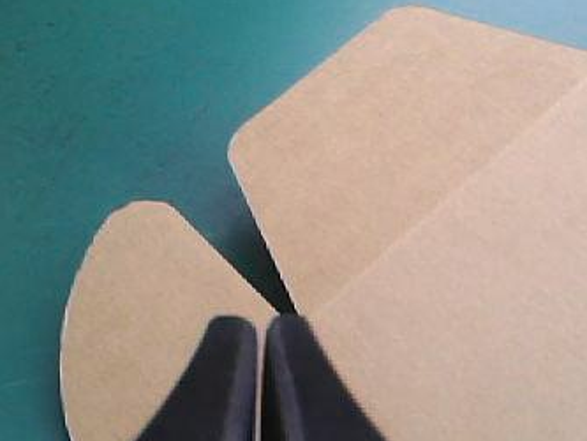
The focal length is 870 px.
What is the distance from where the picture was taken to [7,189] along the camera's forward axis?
1.348 feet

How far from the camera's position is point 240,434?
0.092 meters

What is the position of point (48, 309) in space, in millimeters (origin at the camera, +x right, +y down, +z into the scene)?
(-106, 38, 376)

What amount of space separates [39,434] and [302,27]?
0.279 metres

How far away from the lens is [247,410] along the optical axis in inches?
3.83

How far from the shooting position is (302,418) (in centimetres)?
9.3

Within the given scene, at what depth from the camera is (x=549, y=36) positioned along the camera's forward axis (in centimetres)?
52.9

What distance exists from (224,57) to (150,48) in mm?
42

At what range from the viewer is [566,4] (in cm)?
54.9

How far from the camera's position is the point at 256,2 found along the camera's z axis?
51.7 cm

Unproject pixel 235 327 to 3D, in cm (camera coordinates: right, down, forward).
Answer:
(-0.8, 1.4, 11.5)

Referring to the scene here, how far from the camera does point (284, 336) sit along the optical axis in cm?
11.2

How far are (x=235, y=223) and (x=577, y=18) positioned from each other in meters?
0.270

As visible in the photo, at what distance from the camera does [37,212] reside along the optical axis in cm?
40.6

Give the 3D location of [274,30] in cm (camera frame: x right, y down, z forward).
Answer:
(-1.1, -11.2, 50.6)

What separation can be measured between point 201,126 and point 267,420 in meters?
0.361
